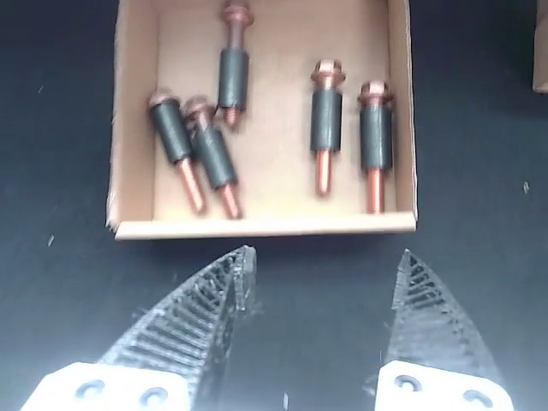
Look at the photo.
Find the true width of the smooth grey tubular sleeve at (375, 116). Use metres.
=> Somewhere near 0.018 metres.
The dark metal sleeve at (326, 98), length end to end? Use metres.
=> My estimate is 0.036 metres.
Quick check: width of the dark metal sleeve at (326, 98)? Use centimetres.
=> About 1.8 centimetres, judging by the image.
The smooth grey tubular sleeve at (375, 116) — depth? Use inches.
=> Estimated at 9.1 inches.
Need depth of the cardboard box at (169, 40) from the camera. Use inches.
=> Around 10.3 inches.
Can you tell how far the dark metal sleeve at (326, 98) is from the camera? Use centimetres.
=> Its depth is about 23.4 centimetres.
